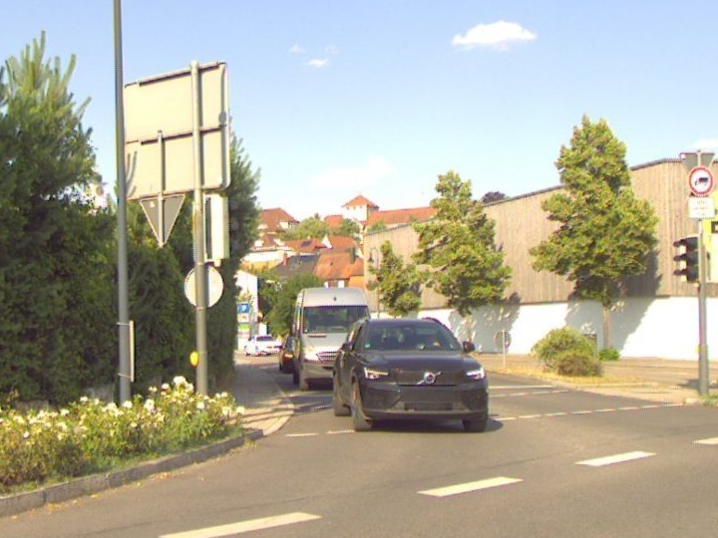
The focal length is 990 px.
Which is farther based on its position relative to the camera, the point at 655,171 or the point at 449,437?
the point at 655,171

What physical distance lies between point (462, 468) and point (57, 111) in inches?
286

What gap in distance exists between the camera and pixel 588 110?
146 ft

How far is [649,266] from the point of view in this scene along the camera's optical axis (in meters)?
43.2

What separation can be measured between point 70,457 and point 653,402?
13999 mm

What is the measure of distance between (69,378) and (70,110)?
395 cm

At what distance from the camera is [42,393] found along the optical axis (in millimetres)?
13303

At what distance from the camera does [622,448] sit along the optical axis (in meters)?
12.5

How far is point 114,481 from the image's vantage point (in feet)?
28.2

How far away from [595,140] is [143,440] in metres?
37.2

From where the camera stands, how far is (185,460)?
10.2 metres

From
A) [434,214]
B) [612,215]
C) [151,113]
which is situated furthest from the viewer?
[434,214]

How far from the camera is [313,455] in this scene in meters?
11.2

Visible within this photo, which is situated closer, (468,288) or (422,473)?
(422,473)

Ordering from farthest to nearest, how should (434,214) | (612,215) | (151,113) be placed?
(434,214), (612,215), (151,113)

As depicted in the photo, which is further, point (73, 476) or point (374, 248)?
point (374, 248)

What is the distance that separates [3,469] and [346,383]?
28.7 ft

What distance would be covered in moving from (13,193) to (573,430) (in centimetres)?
826

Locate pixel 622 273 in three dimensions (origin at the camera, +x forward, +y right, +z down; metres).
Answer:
(42.84, 10.25, 0.26)

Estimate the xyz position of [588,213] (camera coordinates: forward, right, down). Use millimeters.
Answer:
(43206, 8996, -2109)

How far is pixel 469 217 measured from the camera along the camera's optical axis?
54595 mm

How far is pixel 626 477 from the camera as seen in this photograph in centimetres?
1025

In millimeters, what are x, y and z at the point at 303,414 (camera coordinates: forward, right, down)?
(16678, -952, 2352)
